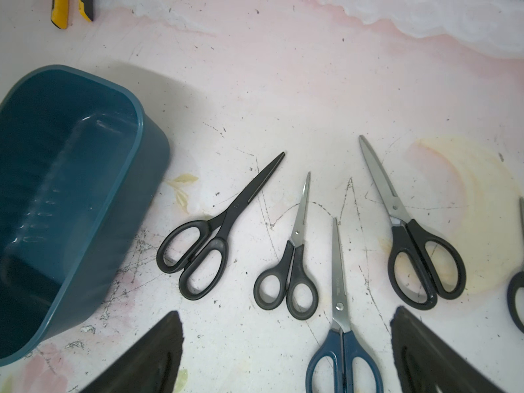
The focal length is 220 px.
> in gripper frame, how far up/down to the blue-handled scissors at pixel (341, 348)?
Move 123 mm down.
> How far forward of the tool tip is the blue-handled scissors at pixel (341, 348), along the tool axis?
It's 63 mm.
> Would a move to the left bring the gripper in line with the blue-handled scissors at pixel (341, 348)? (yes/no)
no
